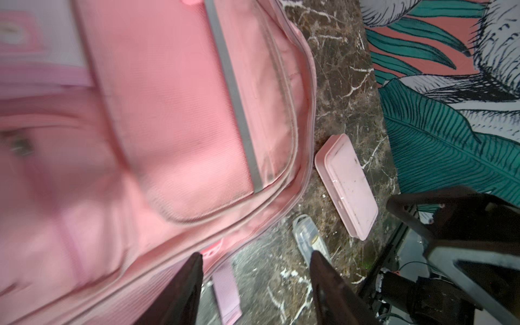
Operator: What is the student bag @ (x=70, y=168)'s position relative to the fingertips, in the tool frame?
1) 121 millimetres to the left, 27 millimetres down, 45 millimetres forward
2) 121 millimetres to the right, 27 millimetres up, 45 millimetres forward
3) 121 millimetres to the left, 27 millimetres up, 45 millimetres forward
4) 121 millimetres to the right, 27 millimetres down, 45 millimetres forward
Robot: 3
